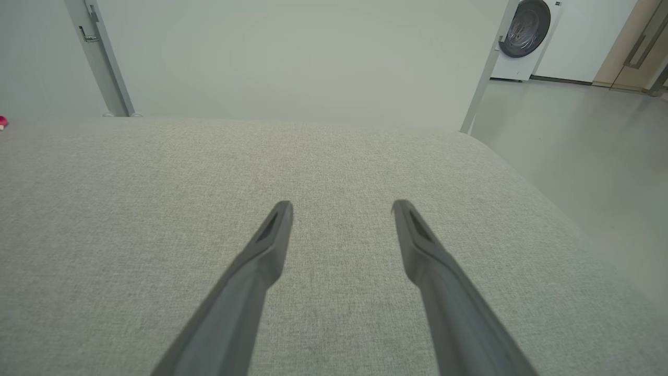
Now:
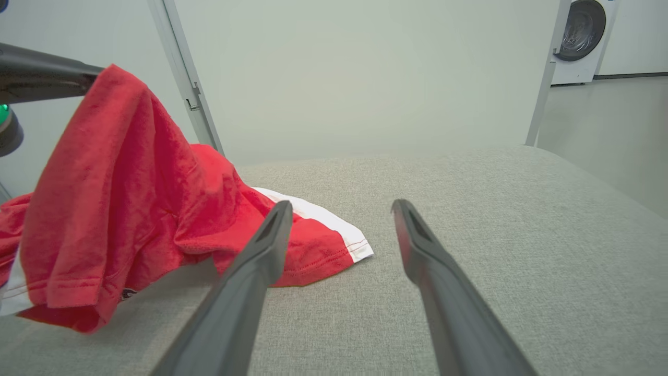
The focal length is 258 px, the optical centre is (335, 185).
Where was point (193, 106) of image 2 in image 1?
[88, 37]
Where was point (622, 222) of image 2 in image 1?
[533, 220]
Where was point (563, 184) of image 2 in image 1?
[485, 175]
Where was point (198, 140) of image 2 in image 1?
[95, 77]
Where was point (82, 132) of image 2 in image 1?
out of view
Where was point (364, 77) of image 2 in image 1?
[306, 31]
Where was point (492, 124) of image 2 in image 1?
[433, 105]
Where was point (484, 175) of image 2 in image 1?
[409, 158]
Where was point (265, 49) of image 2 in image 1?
out of view
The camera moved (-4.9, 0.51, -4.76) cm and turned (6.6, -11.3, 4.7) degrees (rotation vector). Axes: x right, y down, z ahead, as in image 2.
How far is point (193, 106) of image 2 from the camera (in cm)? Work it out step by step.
Match in image 1: (88, 37)
Lens distortion: too large to triangulate
Depth: about 73.5 cm
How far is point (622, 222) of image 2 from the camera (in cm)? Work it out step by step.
Match in image 1: (533, 220)
Lens distortion: too large to triangulate
Depth: about 25.2 cm
